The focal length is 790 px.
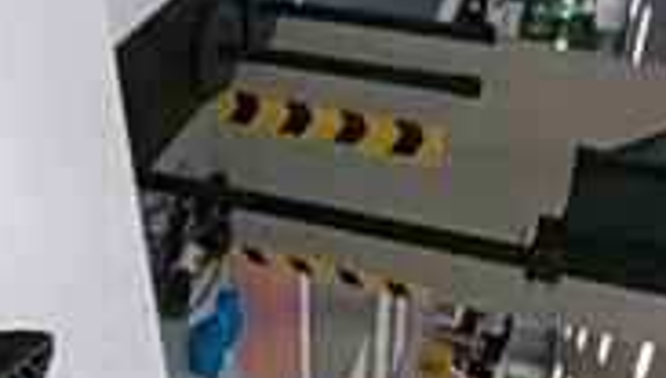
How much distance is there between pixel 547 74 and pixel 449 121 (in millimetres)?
531

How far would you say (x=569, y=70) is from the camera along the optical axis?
9.677 feet

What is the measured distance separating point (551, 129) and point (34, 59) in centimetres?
230.4

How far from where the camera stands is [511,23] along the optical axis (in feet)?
31.26

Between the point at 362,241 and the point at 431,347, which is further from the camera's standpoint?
the point at 431,347

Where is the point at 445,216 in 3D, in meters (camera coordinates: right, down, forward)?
(0.380, 0.087, 2.670)

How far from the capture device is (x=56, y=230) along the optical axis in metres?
0.59

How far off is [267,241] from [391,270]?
1.550ft

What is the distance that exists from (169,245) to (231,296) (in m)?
0.62

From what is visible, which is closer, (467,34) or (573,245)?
(573,245)

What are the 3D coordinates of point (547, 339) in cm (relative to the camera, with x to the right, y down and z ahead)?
(384.1, 267.0, 1435.6)

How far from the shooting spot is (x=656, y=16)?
10.82 metres

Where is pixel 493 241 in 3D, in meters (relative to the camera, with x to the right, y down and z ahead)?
(0.346, 0.111, 1.719)

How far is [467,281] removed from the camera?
110.18 inches

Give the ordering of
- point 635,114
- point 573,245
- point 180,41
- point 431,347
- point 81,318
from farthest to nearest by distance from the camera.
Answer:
point 431,347
point 635,114
point 180,41
point 573,245
point 81,318

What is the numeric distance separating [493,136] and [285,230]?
841mm

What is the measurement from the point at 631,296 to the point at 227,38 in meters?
1.59

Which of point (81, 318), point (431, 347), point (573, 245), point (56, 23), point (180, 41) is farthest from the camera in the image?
point (431, 347)

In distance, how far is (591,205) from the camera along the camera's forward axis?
168.9 centimetres

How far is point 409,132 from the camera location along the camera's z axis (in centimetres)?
254.9

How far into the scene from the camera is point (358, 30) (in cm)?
314.8

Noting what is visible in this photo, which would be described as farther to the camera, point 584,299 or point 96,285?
point 584,299

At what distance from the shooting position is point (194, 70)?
2513 millimetres
